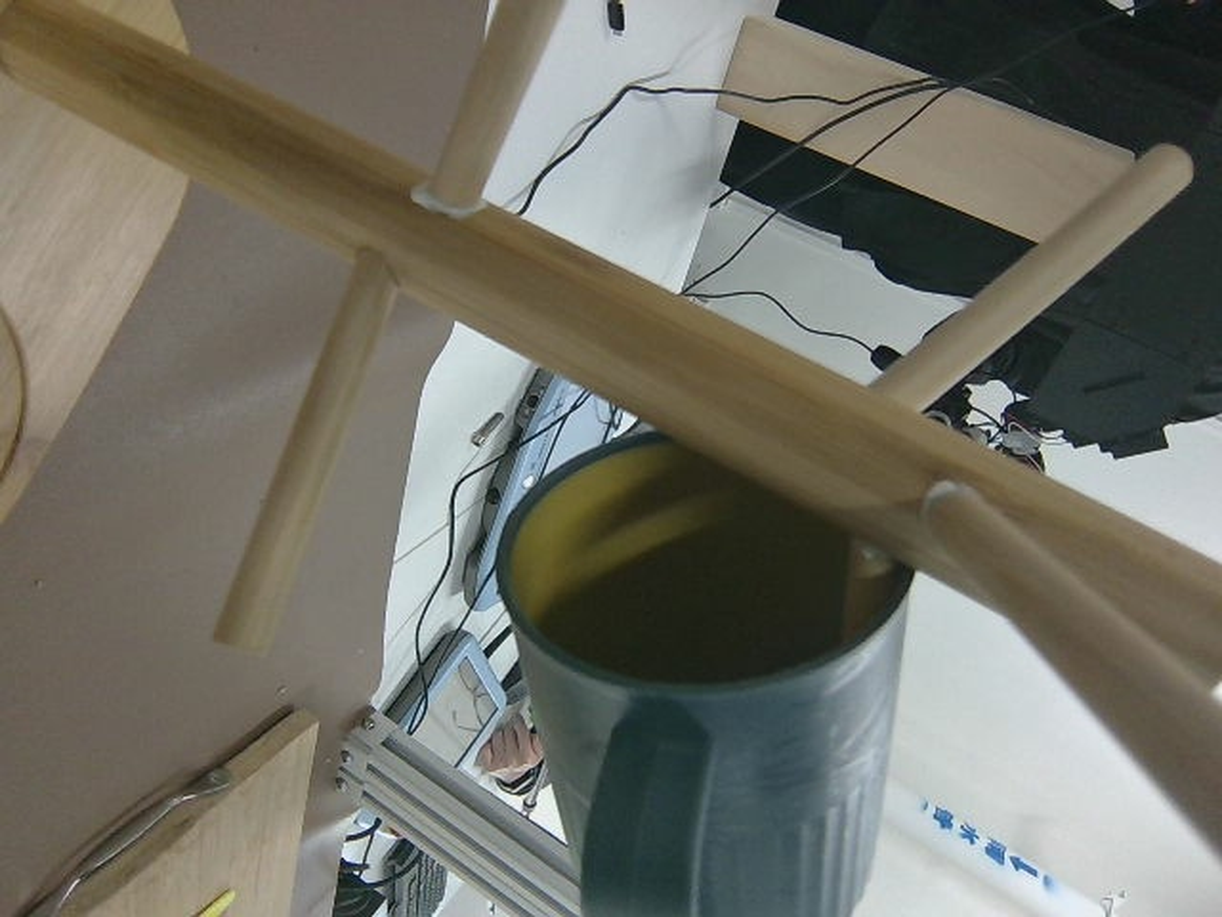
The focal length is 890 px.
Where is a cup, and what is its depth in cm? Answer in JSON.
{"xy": [715, 711], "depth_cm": 12.8}
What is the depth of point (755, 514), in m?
0.182
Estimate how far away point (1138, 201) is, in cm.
17.2
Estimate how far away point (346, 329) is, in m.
0.175
